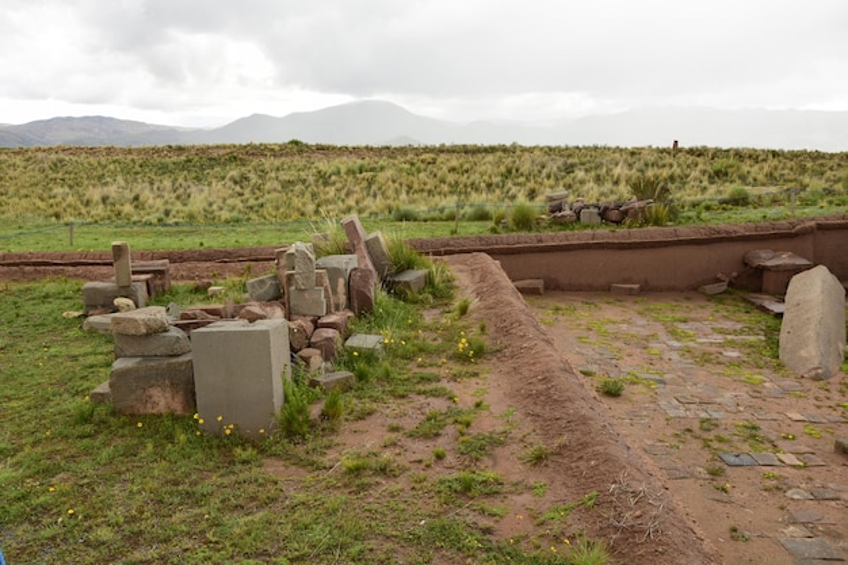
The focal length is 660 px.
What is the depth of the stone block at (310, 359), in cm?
734.0
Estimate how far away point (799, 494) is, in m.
6.297
